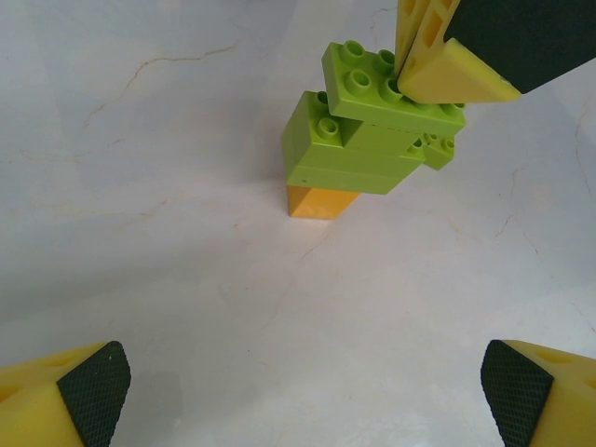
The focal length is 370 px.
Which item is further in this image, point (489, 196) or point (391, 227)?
point (489, 196)

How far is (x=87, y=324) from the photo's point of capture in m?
0.171

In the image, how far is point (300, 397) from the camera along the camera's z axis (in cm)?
19.1

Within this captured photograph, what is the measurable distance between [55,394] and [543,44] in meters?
0.151

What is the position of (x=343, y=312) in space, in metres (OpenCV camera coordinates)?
(0.027, 0.054, 0.219)

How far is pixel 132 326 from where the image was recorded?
17.7cm

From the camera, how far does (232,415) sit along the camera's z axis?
177 millimetres

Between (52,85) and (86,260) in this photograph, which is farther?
(52,85)

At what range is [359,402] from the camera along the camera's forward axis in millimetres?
201

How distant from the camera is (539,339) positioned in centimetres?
26.4

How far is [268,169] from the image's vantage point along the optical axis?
0.797ft

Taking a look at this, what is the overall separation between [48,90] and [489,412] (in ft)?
1.081

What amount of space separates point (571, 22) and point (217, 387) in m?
0.196

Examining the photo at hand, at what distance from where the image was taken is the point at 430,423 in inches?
8.27

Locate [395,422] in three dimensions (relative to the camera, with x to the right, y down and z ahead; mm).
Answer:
(54, 111, 203)

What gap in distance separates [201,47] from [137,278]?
17.6 centimetres

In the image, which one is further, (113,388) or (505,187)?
(505,187)
